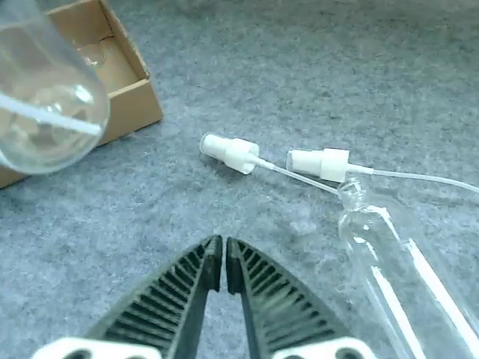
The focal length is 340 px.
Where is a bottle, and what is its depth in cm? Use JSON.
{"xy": [428, 321], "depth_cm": 18.6}
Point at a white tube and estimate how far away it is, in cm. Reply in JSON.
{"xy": [390, 173], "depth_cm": 23.1}
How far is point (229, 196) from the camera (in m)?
0.24
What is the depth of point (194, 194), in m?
0.24
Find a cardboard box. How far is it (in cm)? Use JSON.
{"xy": [123, 74], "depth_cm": 31.8}
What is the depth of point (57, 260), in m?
0.22
